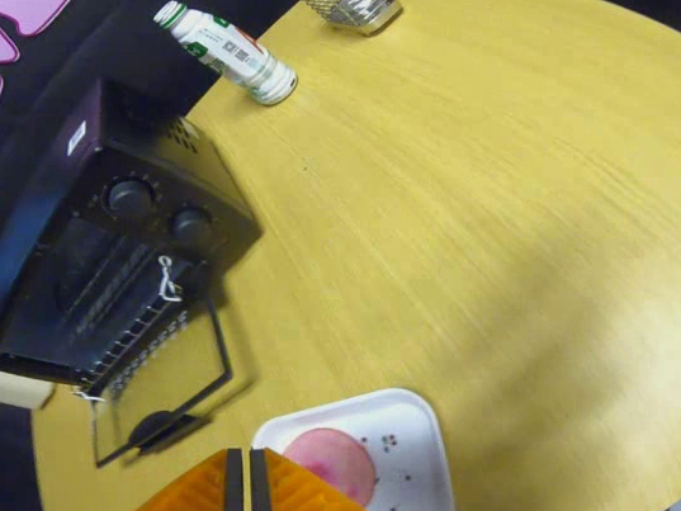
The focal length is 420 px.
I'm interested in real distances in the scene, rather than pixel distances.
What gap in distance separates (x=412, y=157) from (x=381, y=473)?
0.918 ft

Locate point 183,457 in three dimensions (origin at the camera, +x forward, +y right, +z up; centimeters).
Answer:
(35.6, -15.2, -23.8)

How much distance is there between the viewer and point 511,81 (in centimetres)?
31.0

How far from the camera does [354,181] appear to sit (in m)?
0.370

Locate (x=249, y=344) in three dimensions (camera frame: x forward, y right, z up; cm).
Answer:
(36.6, -8.2, -9.3)

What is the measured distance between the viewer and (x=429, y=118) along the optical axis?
34.8 centimetres

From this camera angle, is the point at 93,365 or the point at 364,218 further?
the point at 93,365

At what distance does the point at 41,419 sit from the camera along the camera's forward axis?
0.608m

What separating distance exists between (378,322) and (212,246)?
0.177 m

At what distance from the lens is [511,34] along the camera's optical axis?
32.4 centimetres

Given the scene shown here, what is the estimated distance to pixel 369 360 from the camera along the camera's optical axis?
0.963ft

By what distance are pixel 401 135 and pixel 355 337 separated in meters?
0.205

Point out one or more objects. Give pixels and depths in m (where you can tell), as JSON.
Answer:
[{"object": "white tray", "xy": [410, 446], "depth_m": 0.245}, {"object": "white bottle", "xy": [228, 51], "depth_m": 0.405}, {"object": "counter", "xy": [505, 230], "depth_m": 0.274}, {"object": "toaster oven", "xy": [118, 255]}]

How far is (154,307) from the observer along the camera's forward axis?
14.92 inches

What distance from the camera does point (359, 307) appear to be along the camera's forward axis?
0.317 m

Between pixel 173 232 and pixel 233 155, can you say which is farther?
pixel 233 155

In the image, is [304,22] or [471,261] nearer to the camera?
[471,261]

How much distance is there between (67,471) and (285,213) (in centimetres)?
60.9
